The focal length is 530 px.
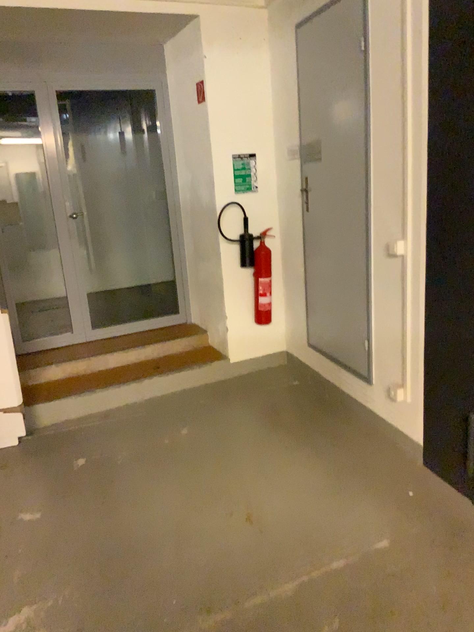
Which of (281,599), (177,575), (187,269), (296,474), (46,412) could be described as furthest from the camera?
(187,269)

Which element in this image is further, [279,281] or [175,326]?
[175,326]

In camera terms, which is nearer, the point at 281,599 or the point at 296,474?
the point at 281,599

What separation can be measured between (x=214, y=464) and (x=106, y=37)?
302cm

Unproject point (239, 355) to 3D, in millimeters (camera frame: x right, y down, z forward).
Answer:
(28, 371, 4219)

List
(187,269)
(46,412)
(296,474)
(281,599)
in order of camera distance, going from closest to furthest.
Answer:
(281,599) < (296,474) < (46,412) < (187,269)

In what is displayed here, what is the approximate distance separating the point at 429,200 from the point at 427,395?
971 millimetres

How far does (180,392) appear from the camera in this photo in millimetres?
3988

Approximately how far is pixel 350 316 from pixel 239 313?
3.68ft

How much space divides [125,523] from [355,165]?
2206 mm

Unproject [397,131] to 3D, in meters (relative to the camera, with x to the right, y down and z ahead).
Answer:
(0.78, -0.86, 2.54)

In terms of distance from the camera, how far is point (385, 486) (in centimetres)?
266

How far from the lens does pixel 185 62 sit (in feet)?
13.3

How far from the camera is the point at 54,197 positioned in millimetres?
4102

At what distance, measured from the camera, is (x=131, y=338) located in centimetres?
447

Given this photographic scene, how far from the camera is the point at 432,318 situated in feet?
8.30

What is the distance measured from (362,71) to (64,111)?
7.81ft

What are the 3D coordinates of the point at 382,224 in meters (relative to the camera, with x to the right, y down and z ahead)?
(0.77, -0.44, 2.77)

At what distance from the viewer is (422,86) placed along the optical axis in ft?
7.67

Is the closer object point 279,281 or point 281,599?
point 281,599

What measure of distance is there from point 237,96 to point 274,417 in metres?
2.27

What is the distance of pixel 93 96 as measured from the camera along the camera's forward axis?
4.11m

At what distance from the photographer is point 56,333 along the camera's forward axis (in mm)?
4555
